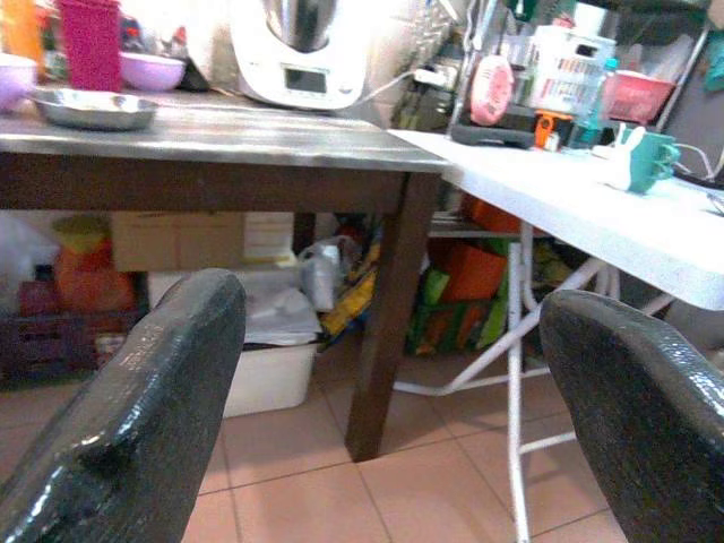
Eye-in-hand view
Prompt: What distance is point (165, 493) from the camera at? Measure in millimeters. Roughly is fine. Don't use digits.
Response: Sixty-four millimetres

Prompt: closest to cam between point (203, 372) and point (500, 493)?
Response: Point (203, 372)

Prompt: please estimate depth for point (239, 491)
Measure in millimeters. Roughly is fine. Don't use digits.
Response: Nine hundred fifty-one millimetres

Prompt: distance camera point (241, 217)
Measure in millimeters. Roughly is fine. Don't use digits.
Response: One thousand one hundred forty-eight millimetres

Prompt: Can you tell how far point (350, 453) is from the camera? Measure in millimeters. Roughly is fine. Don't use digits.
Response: One thousand sixty-four millimetres

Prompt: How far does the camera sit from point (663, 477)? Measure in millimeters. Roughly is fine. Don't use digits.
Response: Sixty-five millimetres

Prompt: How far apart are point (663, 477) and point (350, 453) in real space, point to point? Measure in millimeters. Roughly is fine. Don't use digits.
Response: One thousand seventy-eight millimetres

